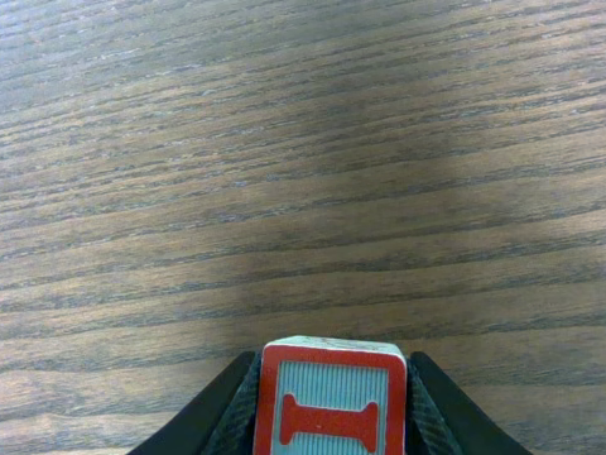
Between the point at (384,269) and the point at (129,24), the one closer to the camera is the point at (384,269).
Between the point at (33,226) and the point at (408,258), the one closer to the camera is the point at (408,258).
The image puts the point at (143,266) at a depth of 5.1 in.
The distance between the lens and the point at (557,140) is 4.5 in.
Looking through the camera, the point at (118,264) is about 5.2 in away.
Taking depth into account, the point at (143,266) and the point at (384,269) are 2.9 in apart.
